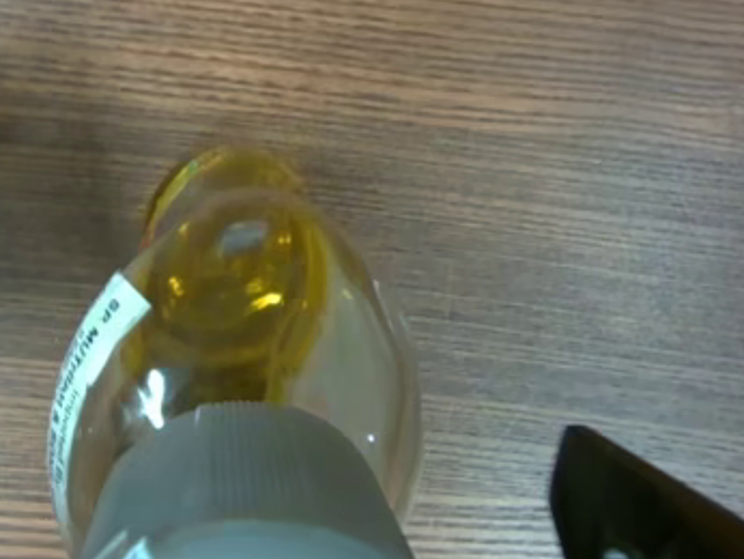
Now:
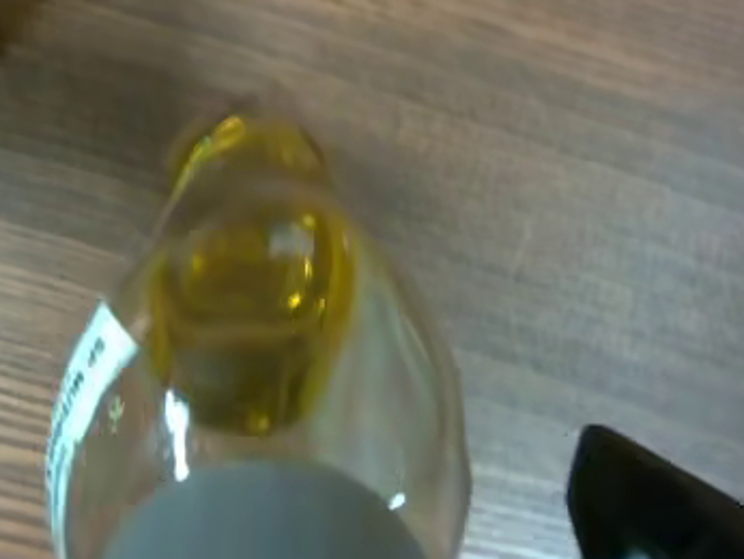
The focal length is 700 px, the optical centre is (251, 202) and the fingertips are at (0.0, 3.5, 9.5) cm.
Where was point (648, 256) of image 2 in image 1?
[567, 275]
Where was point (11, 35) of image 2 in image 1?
out of view
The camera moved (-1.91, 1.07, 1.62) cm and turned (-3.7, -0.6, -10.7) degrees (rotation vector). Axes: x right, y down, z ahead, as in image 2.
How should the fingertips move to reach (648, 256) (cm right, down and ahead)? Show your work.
Same point in image 1: (567, 275)
Lens distortion: small
Corrected for the turn = (567, 275) rotated by (3.7, 0.6, 10.7) degrees = (559, 288)
Disparity in x = 559 - 648 = -89 px
Pixels from centre = 559 - 251 = 308 px
Depth = (focal length * move right - pixels from centre * move ahead) / disparity = (700 * (-1.91) - 308 * 1.62) / (-89) = (-1337 - 498.96) / (-89) = -1835.96 / (-89) = 20.6 cm
Right of the camera ≈ 11.8 cm
Down from the camera ≈ 1.6 cm
From the fingertips = (right, down, depth) - fingertips = (11.8, 1.6, 20.6) - (0.0, 3.5, 9.5) = (11.8, -1.9, 11.1) cm
Is that point where the fingertips would close? no
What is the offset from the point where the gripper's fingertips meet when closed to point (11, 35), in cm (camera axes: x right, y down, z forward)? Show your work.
Same point in image 1: out of view, so can't triangulate
Depth ≈ 18.5 cm
Right of the camera = (x - centre x) * depth / focal length = (11 - 251) * 18.5 / 700 = -6.3 cm
Down from the camera = (y - centre y) * depth / focal length = (35 - 202) * 18.5 / 700 = -4.4 cm
From the fingertips = (right, down, depth) - fingertips = (-6.3, -4.4, 18.5) - (0.0, 3.5, 9.5) = (-6.3, -7.9, 9.0) cm
Is that point where the fingertips would close? no
